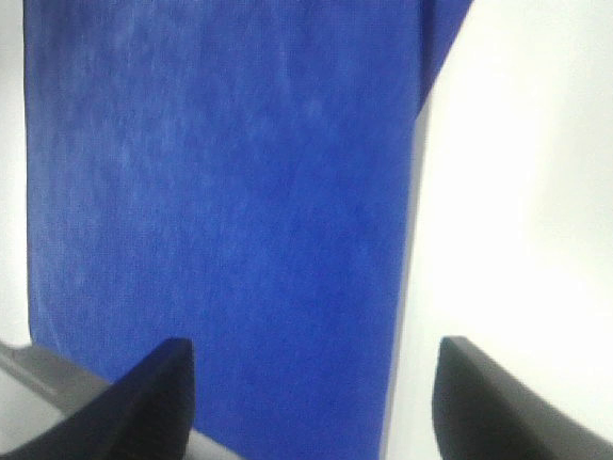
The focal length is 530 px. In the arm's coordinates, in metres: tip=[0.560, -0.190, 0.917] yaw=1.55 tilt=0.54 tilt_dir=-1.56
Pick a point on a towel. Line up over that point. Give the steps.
Towel: pixel (218, 191)
Going straight down, the gripper lands at: (492, 189)
Offset right in the picture ~ -0.166 m
Offset up in the picture ~ -0.025 m
Picture right, in the arm's axes = (cos(yaw), sin(yaw)) = (cos(1.55), sin(1.55)) = (0.021, 1.000)
Picture up, in the arm's axes = (-sin(yaw), cos(yaw)) = (-1.000, 0.021)
Move = offset right * picture right + offset up * picture up = -0.166 * (0.021, 1.000) + (-0.025) * (-1.000, 0.021) = (0.022, -0.167) m
Goal = tip + move = (0.560, -0.190) + (0.022, -0.167) = (0.582, -0.357) m
Length of the move = sqrt(0.022**2 + (-0.167)**2) = 0.168 m
Lined up before the move (within 0.02 m)? 0.168 >= 0.02, so no
